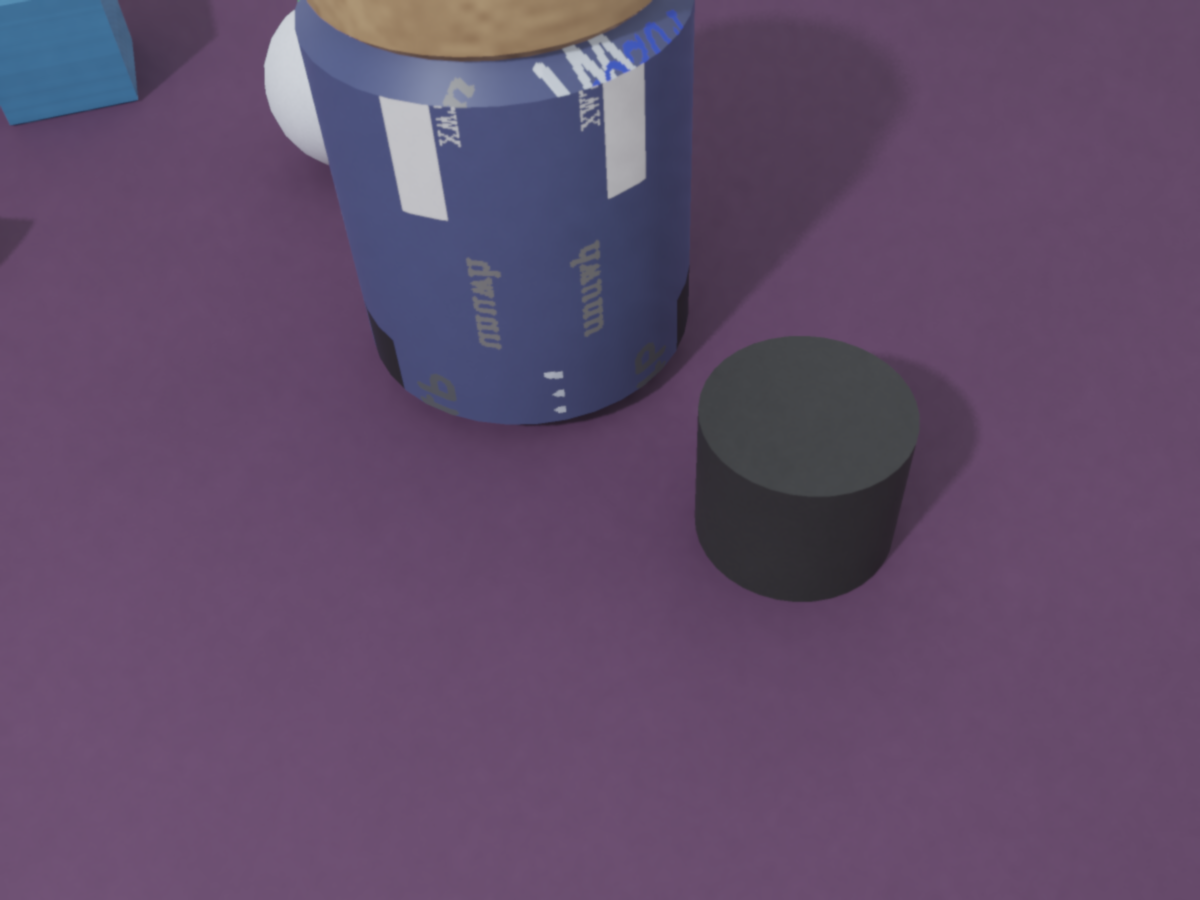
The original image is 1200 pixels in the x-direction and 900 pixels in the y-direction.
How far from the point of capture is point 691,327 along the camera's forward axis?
26.3cm

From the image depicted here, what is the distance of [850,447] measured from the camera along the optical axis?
0.647 ft

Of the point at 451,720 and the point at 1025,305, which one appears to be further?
the point at 1025,305

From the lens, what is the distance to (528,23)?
0.176 metres

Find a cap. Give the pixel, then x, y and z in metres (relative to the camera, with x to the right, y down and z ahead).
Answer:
(802, 466), at (0.034, 0.003, 0.195)

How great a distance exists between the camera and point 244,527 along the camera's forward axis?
23.1 cm

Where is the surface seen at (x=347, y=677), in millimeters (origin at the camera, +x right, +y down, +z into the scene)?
(-45, 40, 207)

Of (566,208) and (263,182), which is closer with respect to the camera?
(566,208)

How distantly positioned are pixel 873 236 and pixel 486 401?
0.108 metres

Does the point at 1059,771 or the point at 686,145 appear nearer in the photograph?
the point at 1059,771

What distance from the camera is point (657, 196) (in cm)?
21.2

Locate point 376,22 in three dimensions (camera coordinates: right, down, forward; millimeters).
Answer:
(-34, -65, 179)

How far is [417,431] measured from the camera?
24.6cm

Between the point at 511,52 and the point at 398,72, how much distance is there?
0.062 feet

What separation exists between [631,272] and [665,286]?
1.4 centimetres

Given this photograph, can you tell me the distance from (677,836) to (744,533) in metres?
0.052

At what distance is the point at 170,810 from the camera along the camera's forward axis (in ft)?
0.631

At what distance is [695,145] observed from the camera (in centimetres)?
30.9
